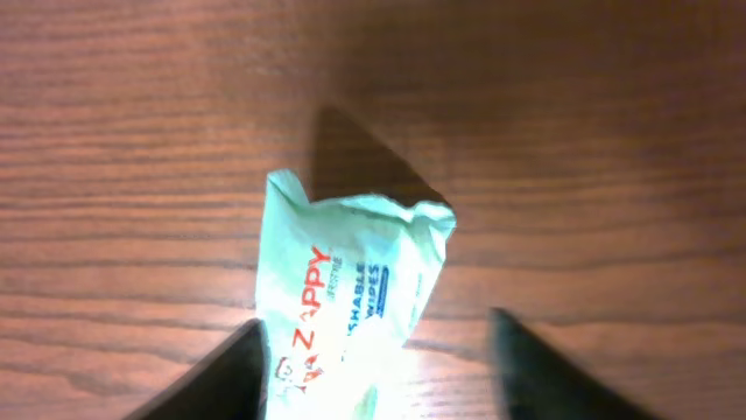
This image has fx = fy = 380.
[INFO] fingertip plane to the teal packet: 39 mm
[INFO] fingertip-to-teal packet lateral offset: 9 mm to the left
